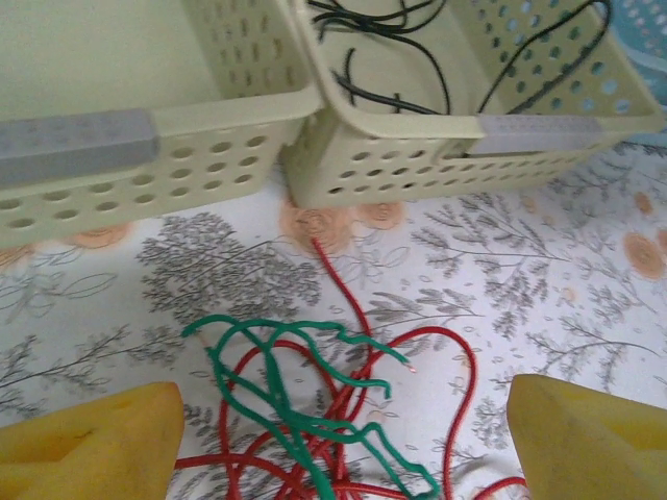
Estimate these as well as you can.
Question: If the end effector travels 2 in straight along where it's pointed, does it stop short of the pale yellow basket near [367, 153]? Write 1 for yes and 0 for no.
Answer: 1

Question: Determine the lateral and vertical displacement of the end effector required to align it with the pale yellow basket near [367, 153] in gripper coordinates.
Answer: right: 0.011 m and up: 0.033 m

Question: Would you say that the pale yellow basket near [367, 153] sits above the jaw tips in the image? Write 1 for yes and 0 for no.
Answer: 1

